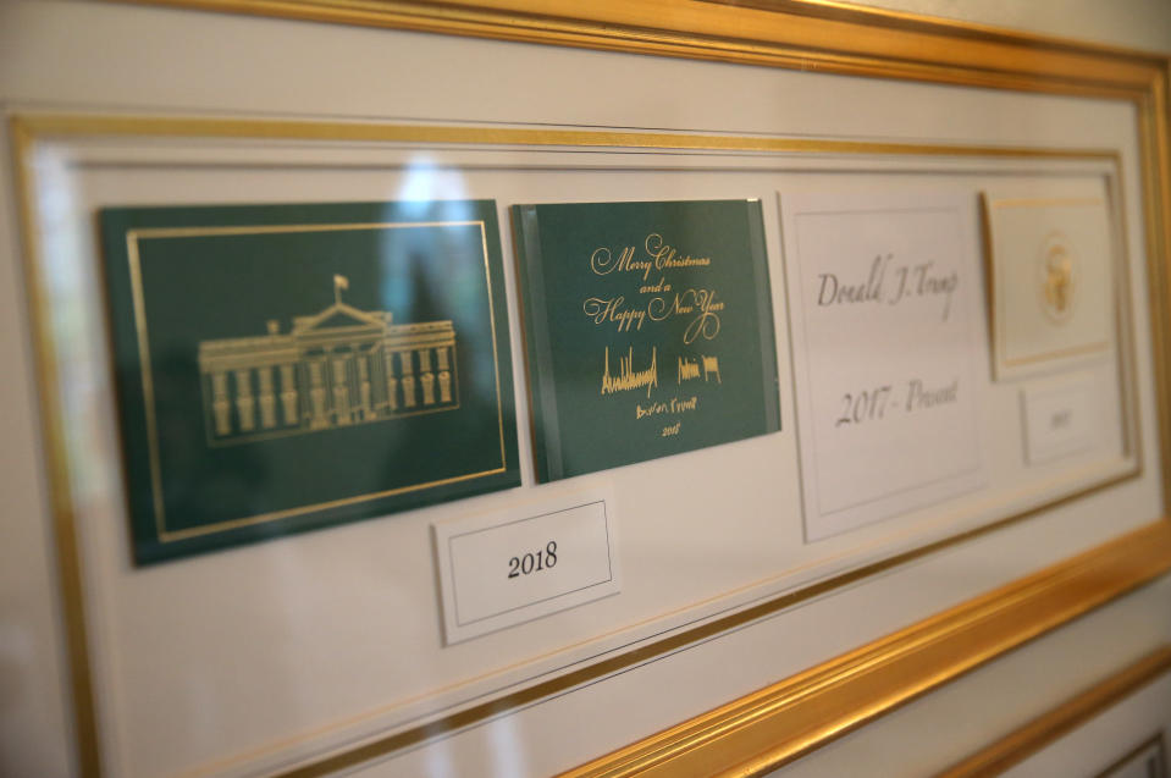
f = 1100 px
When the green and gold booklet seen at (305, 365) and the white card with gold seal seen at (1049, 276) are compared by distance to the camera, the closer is the green and gold booklet.
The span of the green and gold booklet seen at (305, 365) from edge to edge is 180 millimeters.
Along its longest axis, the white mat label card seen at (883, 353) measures 204 millimeters.
